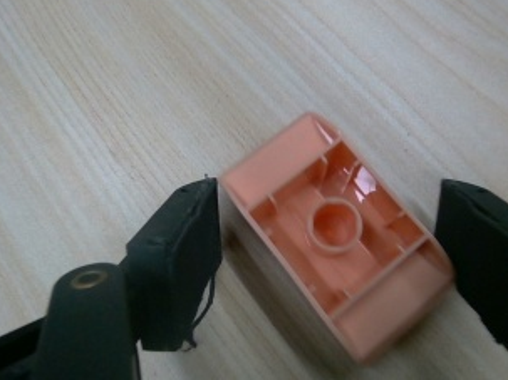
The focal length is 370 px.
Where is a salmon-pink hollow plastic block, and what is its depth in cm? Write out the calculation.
Pixel: (362, 258)
Endpoints: (272, 139), (412, 323)
Span in the image = sqrt((412 - 272)^2 + (323 - 139)^2) = 231 px
Real span ≈ 6.1 cm
Distance = focal length * real span / span in the image = 370 * 6.1 / 231 = 9.8 cm
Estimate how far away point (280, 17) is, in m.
0.130
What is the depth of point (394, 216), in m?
0.099
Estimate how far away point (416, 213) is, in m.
0.110
